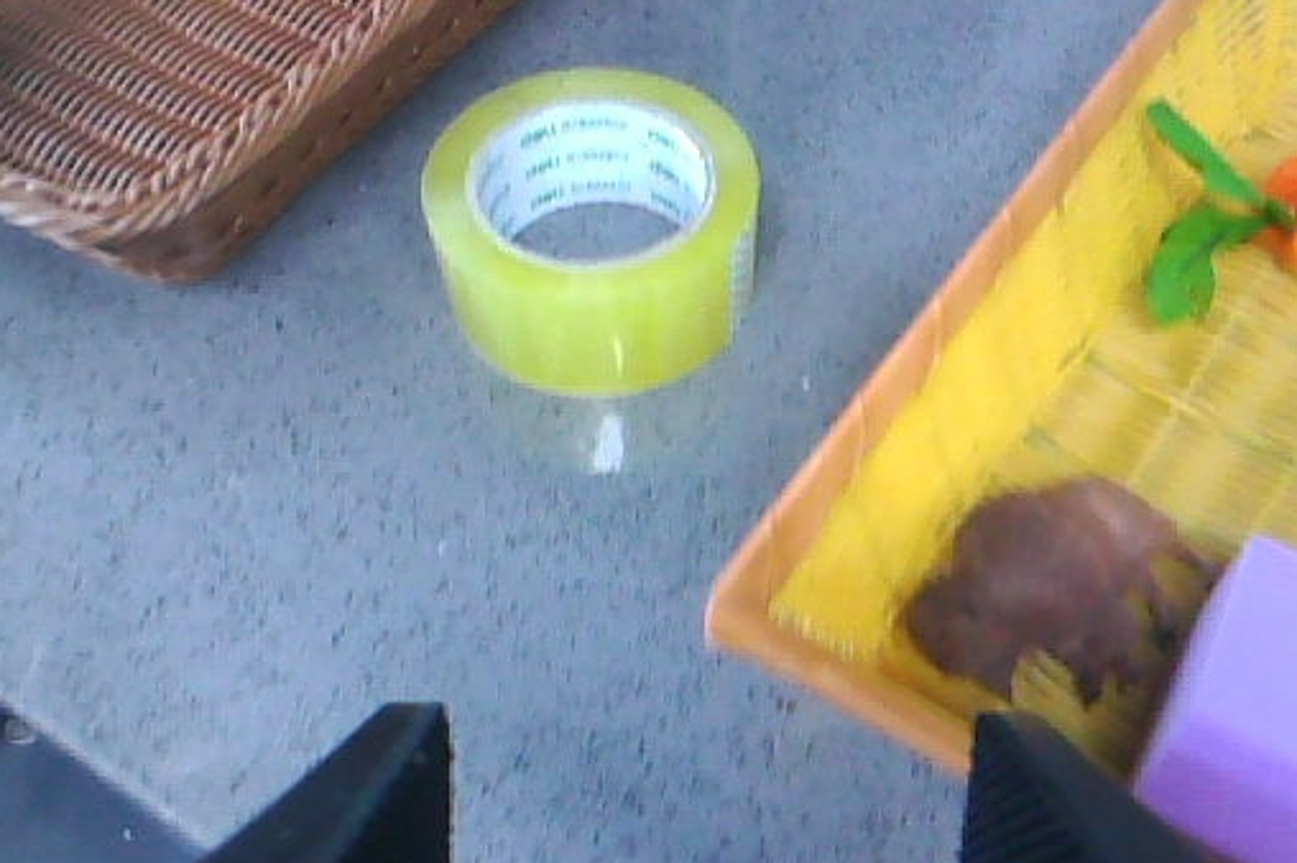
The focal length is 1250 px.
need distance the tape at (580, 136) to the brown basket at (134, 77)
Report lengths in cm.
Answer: 17.7 cm
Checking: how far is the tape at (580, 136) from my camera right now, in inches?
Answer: 17.7 in
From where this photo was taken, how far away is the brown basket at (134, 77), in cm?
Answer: 48.0 cm
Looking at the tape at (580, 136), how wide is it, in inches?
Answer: 4.1 in
